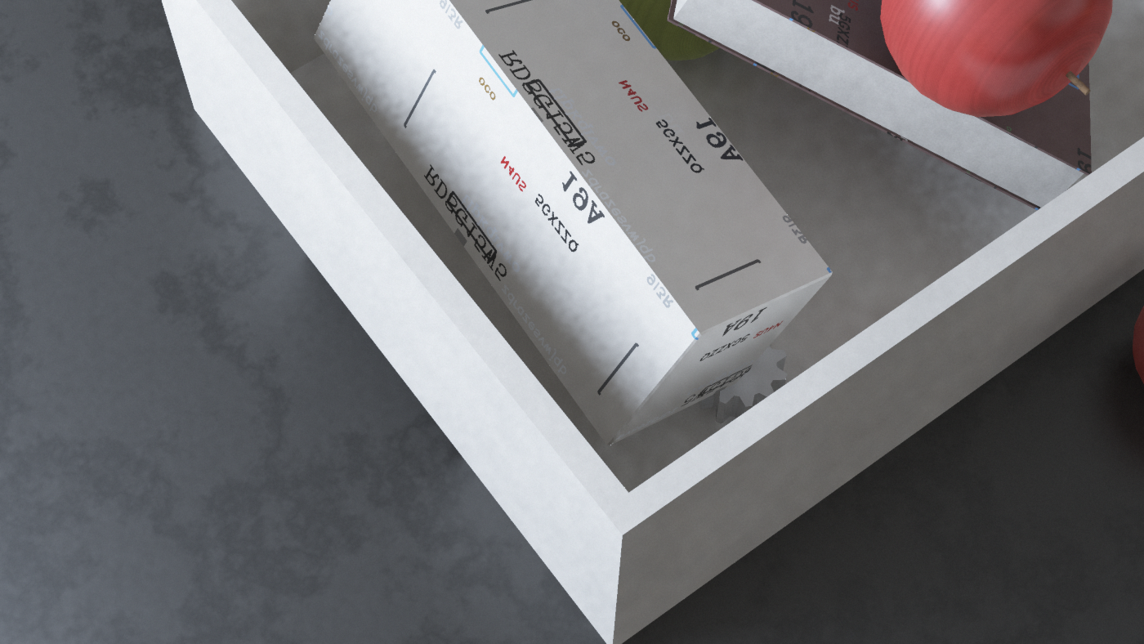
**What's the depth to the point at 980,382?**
Around 75.4 centimeters.

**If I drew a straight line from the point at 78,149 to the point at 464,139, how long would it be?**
Around 20.5 centimeters.

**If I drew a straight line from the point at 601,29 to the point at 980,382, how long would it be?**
Around 20.9 centimeters.

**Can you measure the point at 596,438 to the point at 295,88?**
Around 18.2 centimeters.

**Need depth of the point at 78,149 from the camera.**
Around 80.6 centimeters.

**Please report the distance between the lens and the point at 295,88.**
Around 67.8 centimeters.

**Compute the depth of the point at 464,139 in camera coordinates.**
Around 69.5 centimeters.

